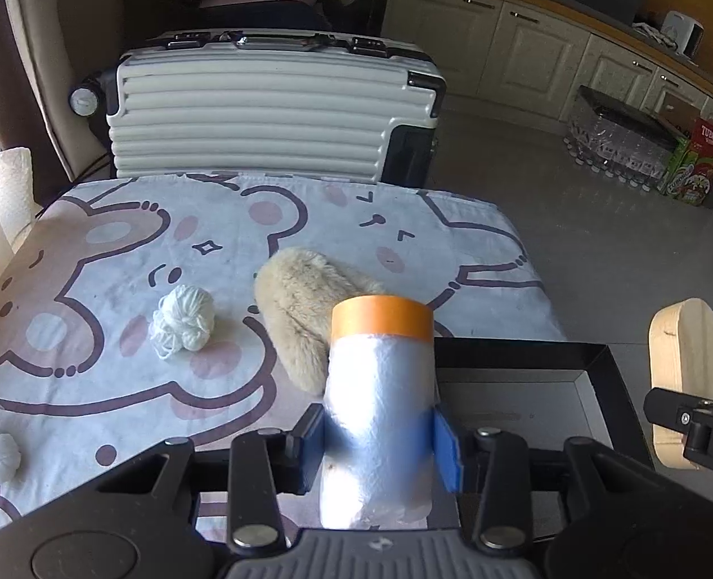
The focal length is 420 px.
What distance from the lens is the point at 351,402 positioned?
0.139 metres

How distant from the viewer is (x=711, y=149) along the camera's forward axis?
1145mm

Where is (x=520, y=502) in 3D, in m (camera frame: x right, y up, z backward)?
(0.030, -0.039, -0.066)

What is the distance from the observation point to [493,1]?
1080 millimetres

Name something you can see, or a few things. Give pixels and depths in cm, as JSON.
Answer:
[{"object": "black tray", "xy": [595, 356], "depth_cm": 38.4}, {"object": "white yarn ball", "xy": [184, 325], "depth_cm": 36.4}, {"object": "bear-print cloth", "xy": [99, 255], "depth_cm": 46.5}]

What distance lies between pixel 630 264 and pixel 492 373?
808 mm

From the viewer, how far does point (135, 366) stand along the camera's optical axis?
1.200ft

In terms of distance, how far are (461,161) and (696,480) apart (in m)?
0.993

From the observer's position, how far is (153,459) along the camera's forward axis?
84 mm

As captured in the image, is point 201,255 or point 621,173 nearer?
point 201,255

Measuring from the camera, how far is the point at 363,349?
0.478 ft

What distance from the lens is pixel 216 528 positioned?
27.5 cm

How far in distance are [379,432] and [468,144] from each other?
1.252m

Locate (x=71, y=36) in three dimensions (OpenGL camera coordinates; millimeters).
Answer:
(-421, 377, -426)

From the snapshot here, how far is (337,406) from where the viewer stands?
14.2 cm

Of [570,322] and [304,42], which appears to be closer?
[304,42]

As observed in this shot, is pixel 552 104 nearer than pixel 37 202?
No

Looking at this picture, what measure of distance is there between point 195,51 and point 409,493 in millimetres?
604
